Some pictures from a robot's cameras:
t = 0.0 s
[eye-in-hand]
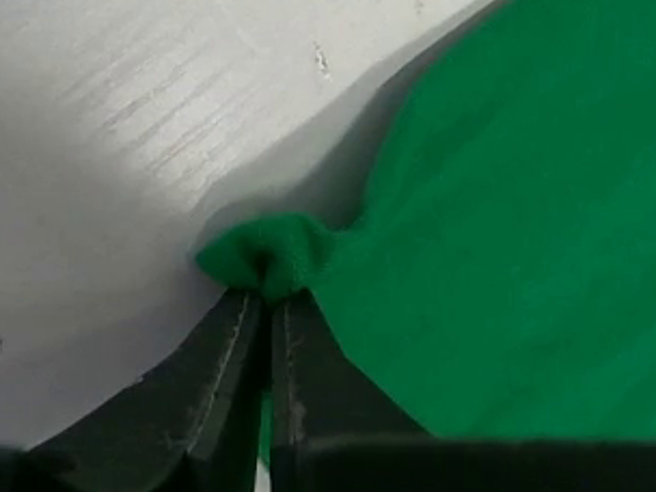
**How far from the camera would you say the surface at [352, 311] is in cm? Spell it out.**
sixteen centimetres

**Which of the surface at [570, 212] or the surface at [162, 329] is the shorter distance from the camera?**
the surface at [162, 329]

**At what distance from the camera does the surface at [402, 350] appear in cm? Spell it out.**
eighteen centimetres

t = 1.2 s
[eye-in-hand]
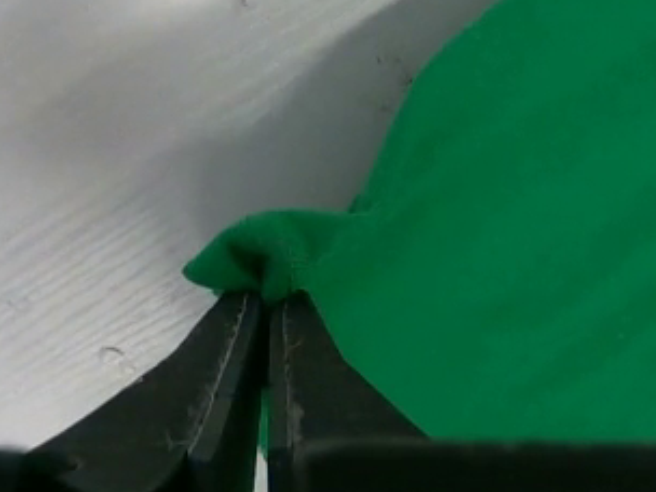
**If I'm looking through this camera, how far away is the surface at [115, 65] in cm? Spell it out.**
eighteen centimetres

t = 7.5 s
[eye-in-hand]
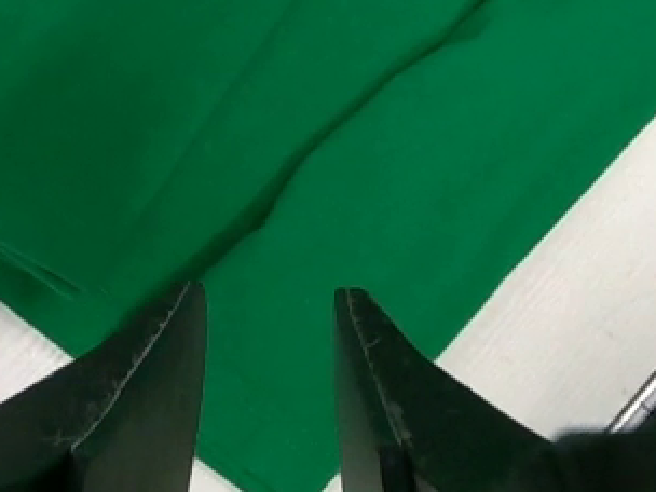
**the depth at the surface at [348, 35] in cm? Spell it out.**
twenty-four centimetres

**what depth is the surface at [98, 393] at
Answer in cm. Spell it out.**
nine centimetres

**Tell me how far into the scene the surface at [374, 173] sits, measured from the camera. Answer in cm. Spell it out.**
twenty-five centimetres

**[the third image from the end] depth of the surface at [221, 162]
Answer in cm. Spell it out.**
fourteen centimetres

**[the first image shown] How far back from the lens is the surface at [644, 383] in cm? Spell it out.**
twenty-two centimetres

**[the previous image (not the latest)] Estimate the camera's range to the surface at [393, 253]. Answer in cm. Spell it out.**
twenty-one centimetres

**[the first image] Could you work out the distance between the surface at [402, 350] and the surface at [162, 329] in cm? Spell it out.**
five centimetres

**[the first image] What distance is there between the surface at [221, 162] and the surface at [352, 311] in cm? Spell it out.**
four centimetres

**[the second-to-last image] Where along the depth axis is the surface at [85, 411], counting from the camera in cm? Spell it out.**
twenty-one centimetres

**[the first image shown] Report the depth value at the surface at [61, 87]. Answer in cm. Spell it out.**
twelve centimetres

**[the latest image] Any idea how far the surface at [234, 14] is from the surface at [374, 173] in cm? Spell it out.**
six centimetres

